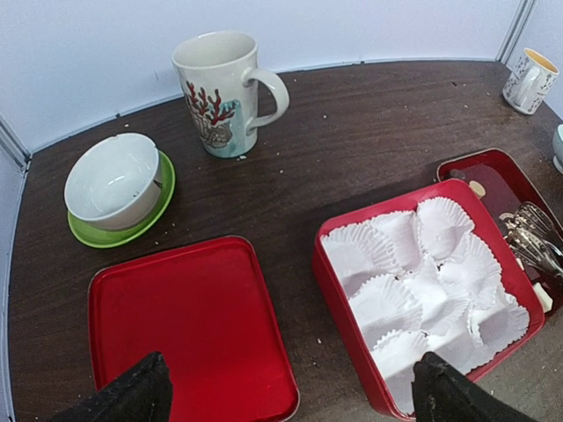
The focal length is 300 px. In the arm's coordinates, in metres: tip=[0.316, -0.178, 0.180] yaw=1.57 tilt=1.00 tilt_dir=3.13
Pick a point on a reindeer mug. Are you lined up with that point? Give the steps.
Reindeer mug: pixel (223, 96)
Where the gripper would land if it went straight down: (287, 384)
Offset right in the picture ≈ -0.069 m
Offset up in the picture ≈ 0.251 m
Picture right, in the arm's axes = (cos(yaw), sin(yaw)) = (cos(1.57), sin(1.57)) = (0.001, 1.000)
Picture up, in the arm's axes = (-sin(yaw), cos(yaw)) = (-1.000, 0.001)
Move = offset right × picture right + offset up × picture up = -0.069 × (0.001, 1.000) + 0.251 × (-1.000, 0.001) = (-0.251, -0.069) m
Goal = tip + move = (0.316, -0.178) + (-0.251, -0.069) = (0.065, -0.247) m
Distance to move = √((-0.251)² + (-0.069)²) = 0.260 m
Lined up (within 0.02 m)? 0.260 ≥ 0.02, so no
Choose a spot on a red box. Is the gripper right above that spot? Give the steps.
Red box: pixel (516, 283)
Where the gripper would land if it went straight down: (287, 384)
Offset right in the picture ≈ 0.231 m
Offset up in the picture ≈ 0.071 m
Picture right, in the arm's axes = (cos(yaw), sin(yaw)) = (cos(1.57), sin(1.57)) = (0.001, 1.000)
Picture up, in the arm's axes = (-sin(yaw), cos(yaw)) = (-1.000, 0.001)
Move = offset right × picture right + offset up × picture up = 0.231 × (0.001, 1.000) + 0.071 × (-1.000, 0.001) = (-0.071, 0.231) m
Goal = tip + move = (0.316, -0.178) + (-0.071, 0.231) = (0.245, 0.053) m
Distance to move = √((-0.071)² + 0.231²) = 0.242 m
Lined up (within 0.02 m)? 0.242 ≥ 0.02, so no
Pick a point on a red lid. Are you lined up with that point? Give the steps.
Red lid: pixel (194, 303)
Where the gripper would land if it went straight down: (287, 384)
Offset right in the picture ≈ -0.091 m
Offset up in the picture ≈ 0.072 m
Picture right, in the arm's axes = (cos(yaw), sin(yaw)) = (cos(1.57), sin(1.57)) = (0.001, 1.000)
Picture up, in the arm's axes = (-sin(yaw), cos(yaw)) = (-1.000, 0.001)
Move = offset right × picture right + offset up × picture up = -0.091 × (0.001, 1.000) + 0.072 × (-1.000, 0.001) = (-0.072, -0.091) m
Goal = tip + move = (0.316, -0.178) + (-0.072, -0.091) = (0.244, -0.269) m
Distance to move = √((-0.072)² + (-0.091)²) = 0.116 m
Lined up (within 0.02 m)? 0.116 ≥ 0.02, so no
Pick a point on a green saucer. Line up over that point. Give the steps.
Green saucer: pixel (97, 237)
Where the gripper would land if it went straight down: (287, 384)
Offset right in the picture ≈ -0.220 m
Offset up in the picture ≈ 0.133 m
Picture right, in the arm's axes = (cos(yaw), sin(yaw)) = (cos(1.57), sin(1.57)) = (0.001, 1.000)
Picture up, in the arm's axes = (-sin(yaw), cos(yaw)) = (-1.000, 0.001)
Move = offset right × picture right + offset up × picture up = -0.220 × (0.001, 1.000) + 0.133 × (-1.000, 0.001) = (-0.133, -0.220) m
Goal = tip + move = (0.316, -0.178) + (-0.133, -0.220) = (0.183, -0.398) m
Distance to move = √((-0.133)² + (-0.220)²) = 0.257 m
Lined up before the move (within 0.02 m)? 0.257 ≥ 0.02, so no
